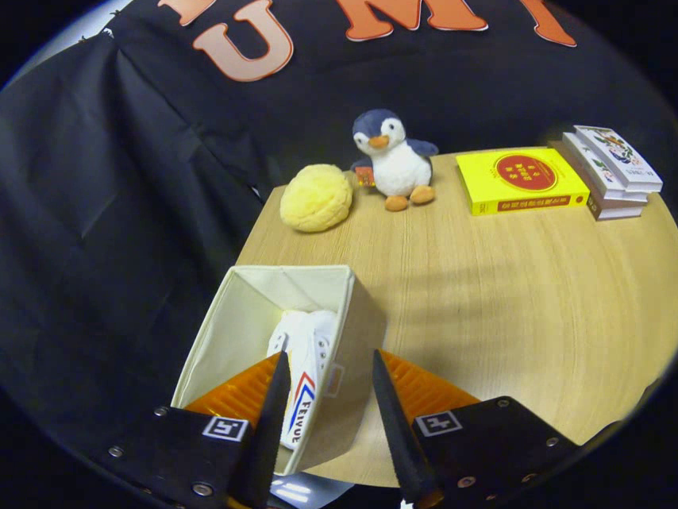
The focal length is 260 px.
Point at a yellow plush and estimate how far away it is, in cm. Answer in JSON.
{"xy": [315, 202], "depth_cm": 51.1}
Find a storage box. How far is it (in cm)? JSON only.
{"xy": [263, 290], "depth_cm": 37.3}
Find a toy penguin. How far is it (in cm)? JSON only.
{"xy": [397, 159], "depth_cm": 46.2}
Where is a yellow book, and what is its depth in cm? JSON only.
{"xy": [517, 179], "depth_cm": 39.1}
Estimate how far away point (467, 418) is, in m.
0.06
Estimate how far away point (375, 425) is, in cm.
27.3
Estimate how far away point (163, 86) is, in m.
0.62
